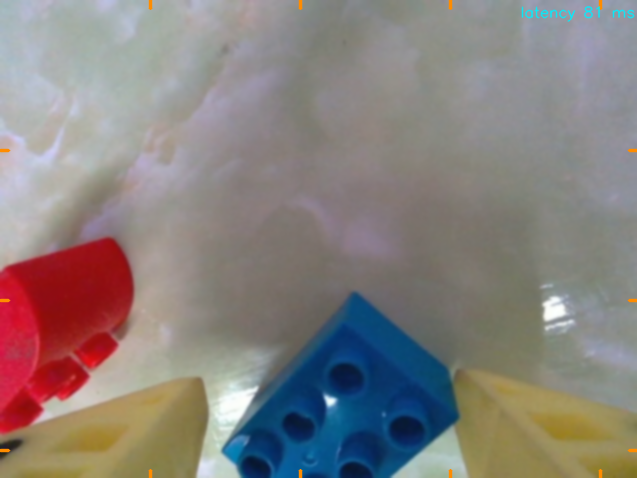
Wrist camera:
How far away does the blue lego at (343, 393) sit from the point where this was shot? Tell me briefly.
Around 3.2 inches.
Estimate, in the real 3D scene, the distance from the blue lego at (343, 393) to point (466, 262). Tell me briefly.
Estimated: 1.6 inches.
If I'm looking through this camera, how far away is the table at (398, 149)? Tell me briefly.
Somewhere near 3.5 inches.
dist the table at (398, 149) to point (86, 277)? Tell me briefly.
About 3.2 inches.
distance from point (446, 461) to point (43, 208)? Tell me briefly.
Approximately 5.3 inches.
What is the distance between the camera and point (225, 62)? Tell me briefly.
3.7 inches, roughly.
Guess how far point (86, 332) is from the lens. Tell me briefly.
Estimated at 3.8 inches.
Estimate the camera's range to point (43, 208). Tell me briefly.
Around 4.4 inches.
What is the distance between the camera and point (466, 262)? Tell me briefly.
Roughly 3.6 inches.
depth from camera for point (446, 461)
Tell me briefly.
4.0 inches or so.
